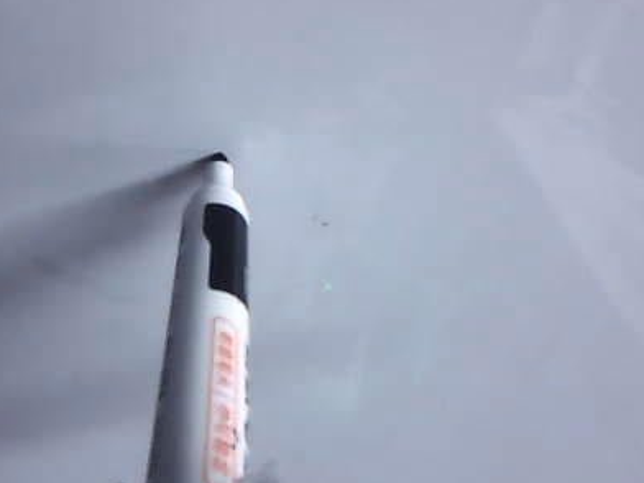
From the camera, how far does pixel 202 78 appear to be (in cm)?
17.2

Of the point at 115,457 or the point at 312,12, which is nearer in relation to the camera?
the point at 312,12

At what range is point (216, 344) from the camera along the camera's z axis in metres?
0.106

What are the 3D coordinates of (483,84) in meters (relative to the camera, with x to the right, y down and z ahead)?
(0.036, -0.035, 0.169)

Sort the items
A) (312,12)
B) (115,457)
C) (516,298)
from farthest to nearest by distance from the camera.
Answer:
1. (115,457)
2. (516,298)
3. (312,12)

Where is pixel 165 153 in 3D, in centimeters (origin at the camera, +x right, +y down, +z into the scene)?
(-3.9, -2.2, 18.1)

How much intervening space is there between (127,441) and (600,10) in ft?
0.555

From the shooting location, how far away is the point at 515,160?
176 millimetres

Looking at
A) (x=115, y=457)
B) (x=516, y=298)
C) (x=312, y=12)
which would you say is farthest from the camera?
(x=115, y=457)

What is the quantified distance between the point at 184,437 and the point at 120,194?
10.6cm

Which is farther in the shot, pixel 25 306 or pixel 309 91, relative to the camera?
pixel 25 306

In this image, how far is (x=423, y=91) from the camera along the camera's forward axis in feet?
0.559

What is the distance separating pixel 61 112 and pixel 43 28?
20 millimetres

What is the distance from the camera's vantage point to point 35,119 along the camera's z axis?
18.0cm

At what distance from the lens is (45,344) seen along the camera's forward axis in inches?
8.16

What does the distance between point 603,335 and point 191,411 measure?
0.131 m

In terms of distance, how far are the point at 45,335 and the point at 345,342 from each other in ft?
0.276

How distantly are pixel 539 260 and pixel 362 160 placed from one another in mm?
50

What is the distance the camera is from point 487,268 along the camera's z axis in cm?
18.8

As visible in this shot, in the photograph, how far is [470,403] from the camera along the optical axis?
0.205m

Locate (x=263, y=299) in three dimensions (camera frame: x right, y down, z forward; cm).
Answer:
(-1.5, 1.5, 19.6)

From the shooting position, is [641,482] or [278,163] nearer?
[278,163]

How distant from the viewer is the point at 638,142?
172 mm
